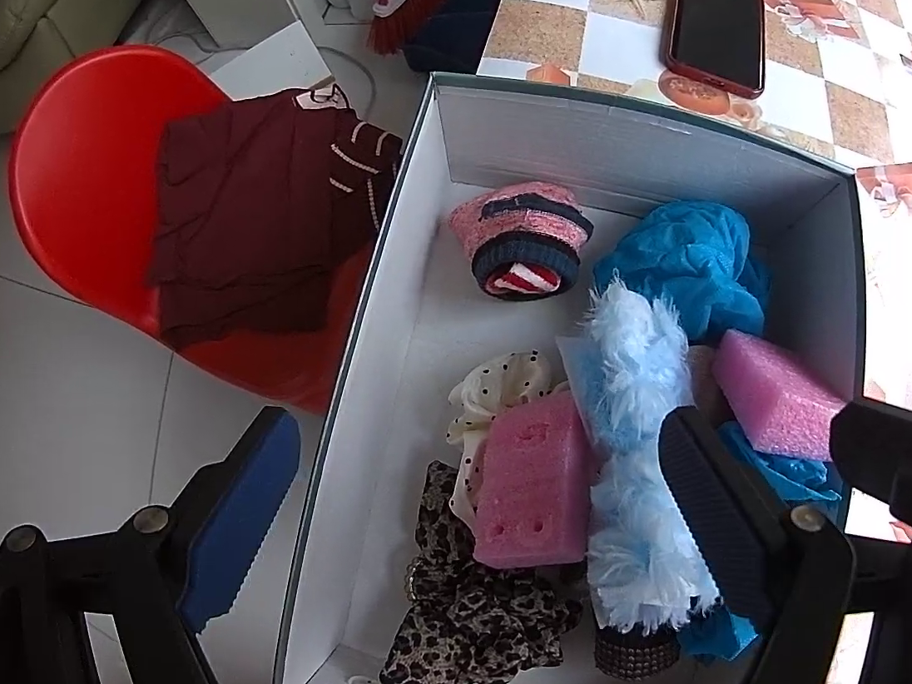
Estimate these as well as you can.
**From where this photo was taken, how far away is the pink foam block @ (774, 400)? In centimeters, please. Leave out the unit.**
15.7

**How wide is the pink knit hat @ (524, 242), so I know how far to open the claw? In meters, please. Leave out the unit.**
0.060

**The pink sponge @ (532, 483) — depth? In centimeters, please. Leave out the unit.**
19.5

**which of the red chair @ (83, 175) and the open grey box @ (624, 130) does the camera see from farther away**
red chair

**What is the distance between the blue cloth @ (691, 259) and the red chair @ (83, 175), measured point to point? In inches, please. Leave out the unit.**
23.1

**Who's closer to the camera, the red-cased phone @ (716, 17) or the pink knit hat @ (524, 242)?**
pink knit hat

